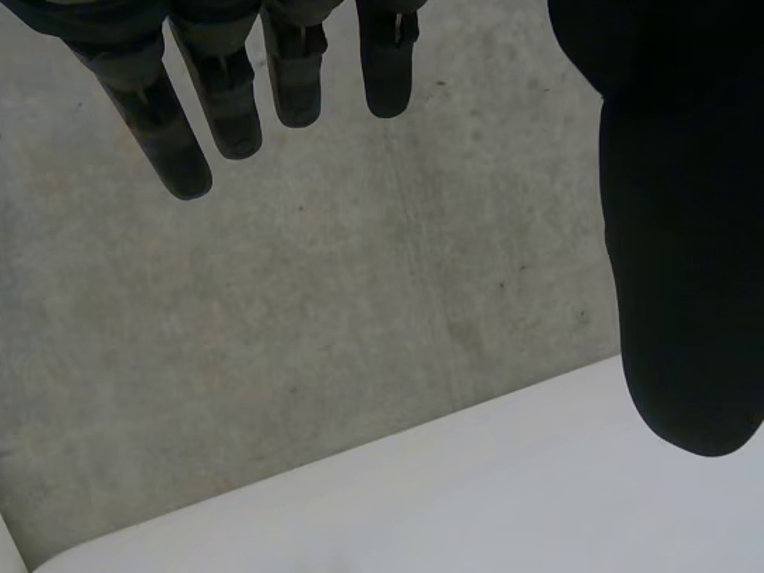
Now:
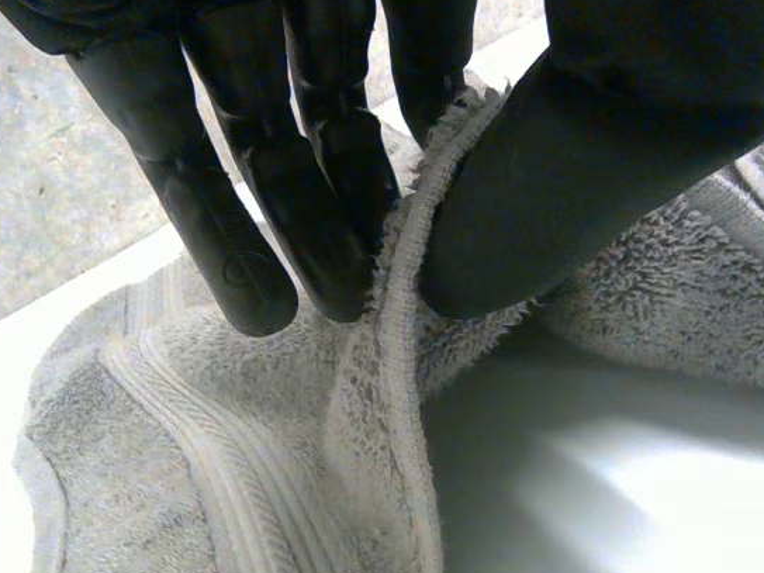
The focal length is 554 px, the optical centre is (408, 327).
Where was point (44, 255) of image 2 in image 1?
[277, 444]
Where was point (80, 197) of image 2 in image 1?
[322, 402]
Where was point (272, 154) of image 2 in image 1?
moved
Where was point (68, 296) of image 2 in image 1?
[288, 491]
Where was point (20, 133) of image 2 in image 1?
[296, 344]
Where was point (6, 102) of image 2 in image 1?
[295, 320]
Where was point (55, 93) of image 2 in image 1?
[332, 318]
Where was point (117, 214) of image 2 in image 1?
[345, 421]
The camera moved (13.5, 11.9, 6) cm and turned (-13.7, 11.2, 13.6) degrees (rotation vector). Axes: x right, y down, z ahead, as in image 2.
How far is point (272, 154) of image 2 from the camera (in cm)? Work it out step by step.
Match in image 1: it moved, so can't triangulate
Depth ≈ 12.5 cm
